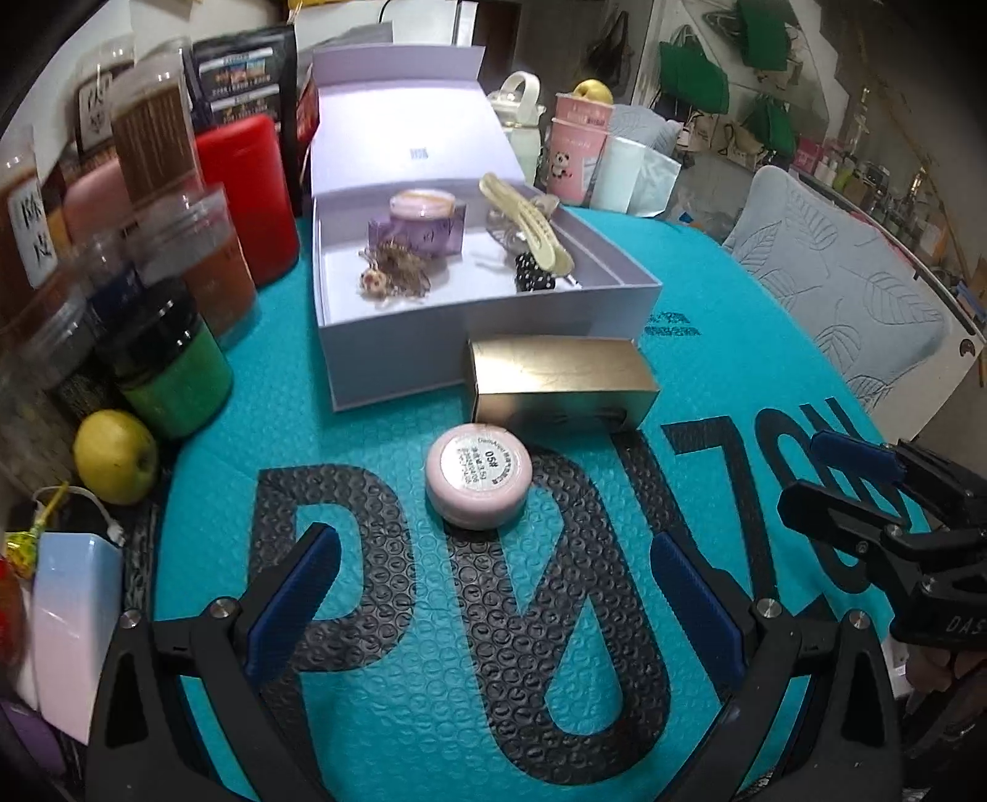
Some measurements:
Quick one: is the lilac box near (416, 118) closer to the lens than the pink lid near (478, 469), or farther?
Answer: farther
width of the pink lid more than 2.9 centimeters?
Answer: yes
